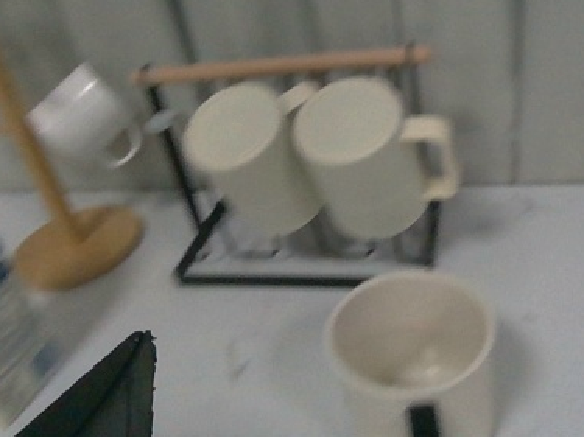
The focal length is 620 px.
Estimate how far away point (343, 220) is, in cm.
45.7
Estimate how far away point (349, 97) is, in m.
0.42
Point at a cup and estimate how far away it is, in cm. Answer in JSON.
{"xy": [357, 142], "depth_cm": 39.8}
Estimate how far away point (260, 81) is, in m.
0.49
